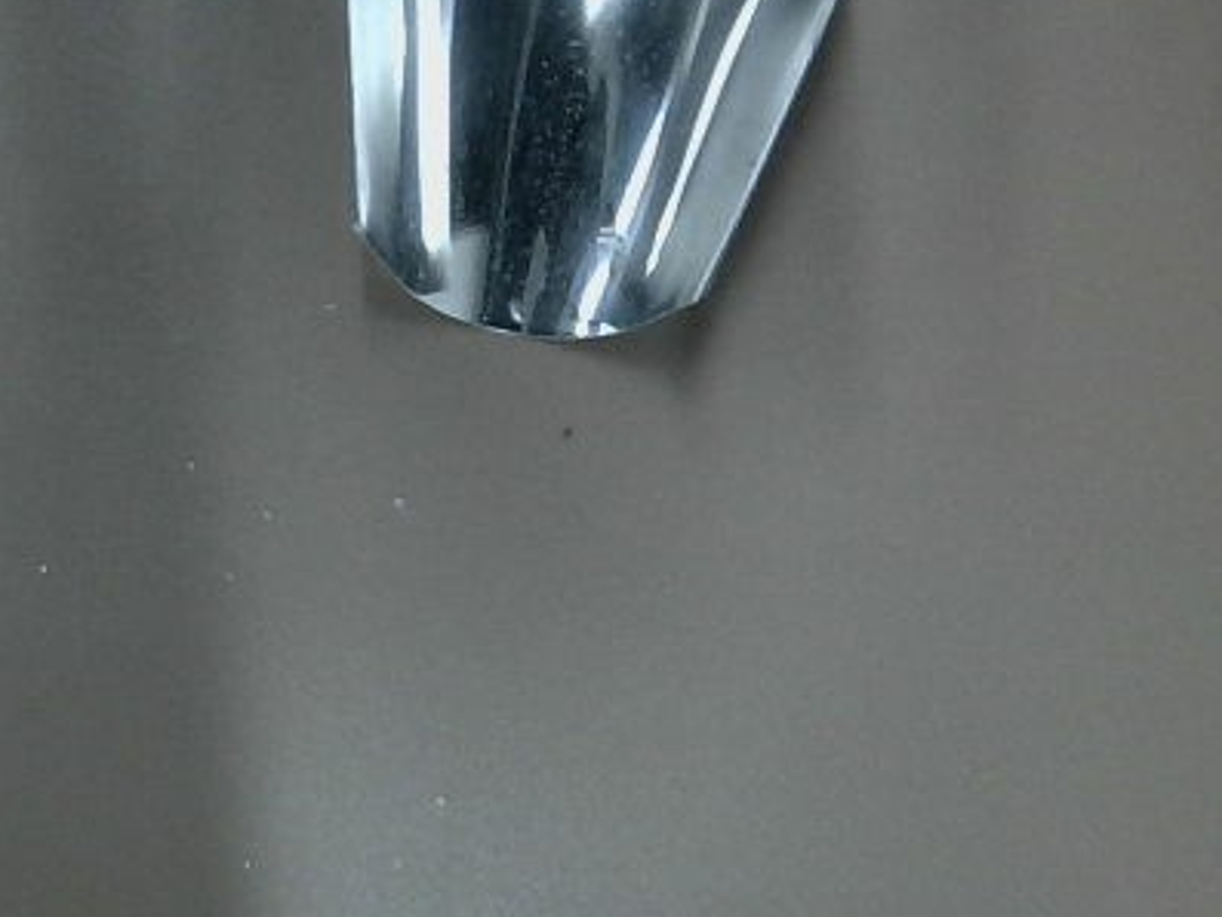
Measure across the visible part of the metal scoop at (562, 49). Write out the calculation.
Actual span ≈ 8.8 cm
Endpoints: (352, 49), (814, 49)
Apparent span = 814 - 352 = 462 px
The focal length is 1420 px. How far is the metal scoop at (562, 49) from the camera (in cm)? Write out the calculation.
Distance = focal length * actual span / apparent span = 1420 * 8.8 / 462 = 27.0 cm
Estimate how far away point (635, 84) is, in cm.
27.3
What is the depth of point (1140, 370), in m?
0.29
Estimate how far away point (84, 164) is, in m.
0.29
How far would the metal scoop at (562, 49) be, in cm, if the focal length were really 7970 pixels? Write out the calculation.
Distance = focal length * actual span / apparent span = 7970 * 8.8 / 462 = 151.8 cm
